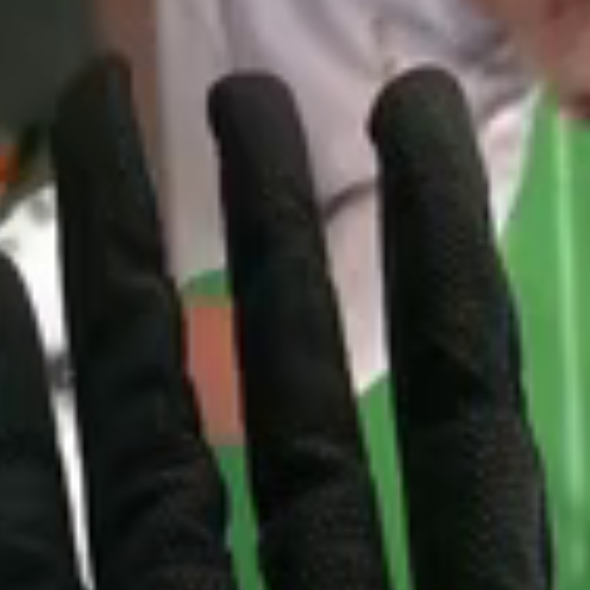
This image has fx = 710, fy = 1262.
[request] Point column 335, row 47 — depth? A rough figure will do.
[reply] 71 cm
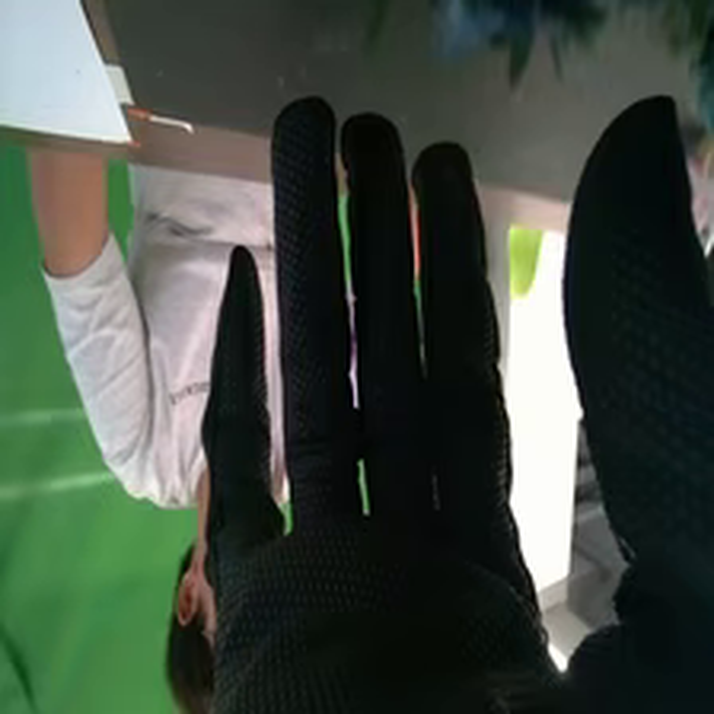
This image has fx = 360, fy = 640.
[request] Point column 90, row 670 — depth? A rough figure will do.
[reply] 113 cm
